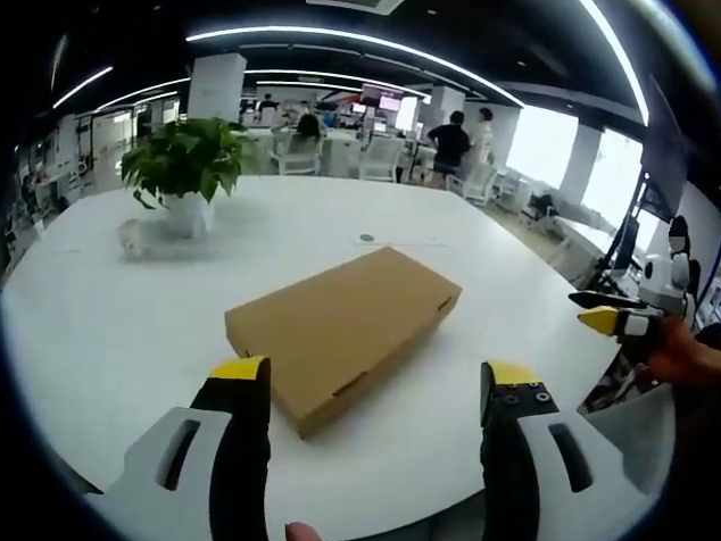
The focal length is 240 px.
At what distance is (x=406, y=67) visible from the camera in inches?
166.80

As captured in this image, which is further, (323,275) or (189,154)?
(189,154)

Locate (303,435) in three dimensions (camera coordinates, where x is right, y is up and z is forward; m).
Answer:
(-0.065, -0.181, 0.214)

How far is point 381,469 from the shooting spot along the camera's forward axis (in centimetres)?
20.1

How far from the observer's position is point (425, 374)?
32.0 cm

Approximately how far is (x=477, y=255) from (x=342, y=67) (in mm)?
6723

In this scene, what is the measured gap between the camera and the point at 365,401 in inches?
10.84

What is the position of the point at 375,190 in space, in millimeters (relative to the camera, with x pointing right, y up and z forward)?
(65, 346, 1004)

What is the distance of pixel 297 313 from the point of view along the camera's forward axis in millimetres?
264

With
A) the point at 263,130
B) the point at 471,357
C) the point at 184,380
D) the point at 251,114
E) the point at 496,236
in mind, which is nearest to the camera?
the point at 184,380

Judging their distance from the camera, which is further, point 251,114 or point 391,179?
point 251,114

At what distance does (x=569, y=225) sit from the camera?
1.569 metres

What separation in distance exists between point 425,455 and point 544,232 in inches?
198.78

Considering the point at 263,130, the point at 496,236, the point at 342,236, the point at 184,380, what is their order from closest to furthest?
1. the point at 184,380
2. the point at 342,236
3. the point at 496,236
4. the point at 263,130

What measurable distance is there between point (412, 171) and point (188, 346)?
4.289m

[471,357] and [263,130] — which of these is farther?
[263,130]

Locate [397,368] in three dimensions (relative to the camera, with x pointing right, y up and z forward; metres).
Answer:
(0.052, -0.142, 0.325)

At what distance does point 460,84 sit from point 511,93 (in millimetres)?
1389

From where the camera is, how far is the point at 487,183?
127.86 inches

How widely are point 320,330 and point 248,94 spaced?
7246 millimetres

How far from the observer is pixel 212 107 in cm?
346.7

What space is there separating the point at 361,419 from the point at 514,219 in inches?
191.74

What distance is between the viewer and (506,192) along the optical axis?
13.605ft
